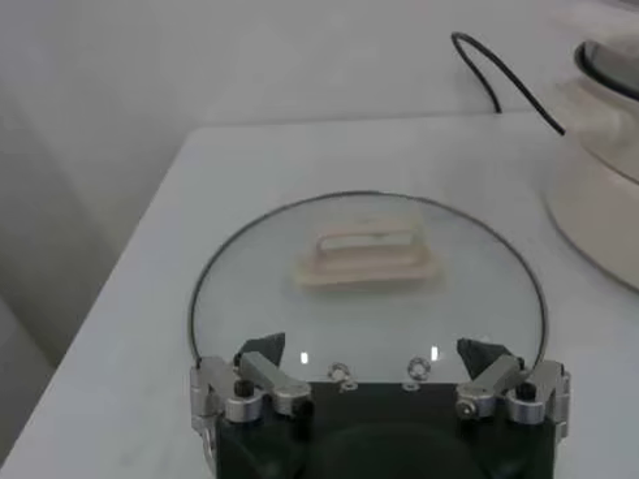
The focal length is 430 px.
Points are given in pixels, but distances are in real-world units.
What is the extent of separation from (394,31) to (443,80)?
0.10 meters

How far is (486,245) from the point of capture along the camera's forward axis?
38.7cm

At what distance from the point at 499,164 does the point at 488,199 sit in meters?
0.08

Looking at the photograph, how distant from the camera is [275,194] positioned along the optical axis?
478 millimetres

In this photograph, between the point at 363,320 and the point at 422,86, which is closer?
the point at 363,320

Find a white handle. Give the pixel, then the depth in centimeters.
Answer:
[367, 255], 32.4 centimeters

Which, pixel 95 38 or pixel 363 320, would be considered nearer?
pixel 363 320

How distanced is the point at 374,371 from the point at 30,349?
617 mm

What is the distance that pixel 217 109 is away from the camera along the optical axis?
0.62m

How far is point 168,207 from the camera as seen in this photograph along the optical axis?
1.553 feet

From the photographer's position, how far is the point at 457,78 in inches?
23.45

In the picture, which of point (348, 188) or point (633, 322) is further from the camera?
point (348, 188)

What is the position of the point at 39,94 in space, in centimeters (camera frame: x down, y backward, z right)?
(-19.4, -59.7, -37.4)

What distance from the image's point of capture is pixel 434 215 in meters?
0.43

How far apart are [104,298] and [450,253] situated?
0.30 meters

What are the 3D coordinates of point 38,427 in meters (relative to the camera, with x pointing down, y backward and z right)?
(0.119, -0.283, -0.178)

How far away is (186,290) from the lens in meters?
0.37

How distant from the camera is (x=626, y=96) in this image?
284 millimetres
